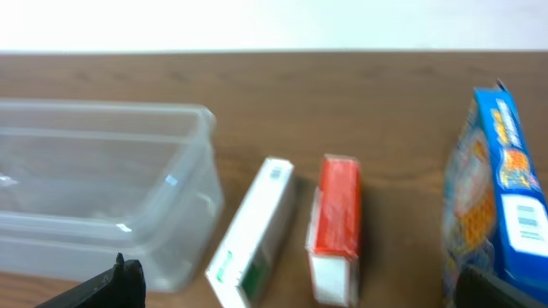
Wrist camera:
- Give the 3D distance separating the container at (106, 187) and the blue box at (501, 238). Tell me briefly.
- approx 371 millimetres
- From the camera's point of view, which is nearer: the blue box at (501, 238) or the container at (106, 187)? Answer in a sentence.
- The blue box is nearer the lens.
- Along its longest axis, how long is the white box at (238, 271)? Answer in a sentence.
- That's around 125 millimetres.
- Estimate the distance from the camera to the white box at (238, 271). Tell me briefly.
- Somewhere near 205 millimetres.
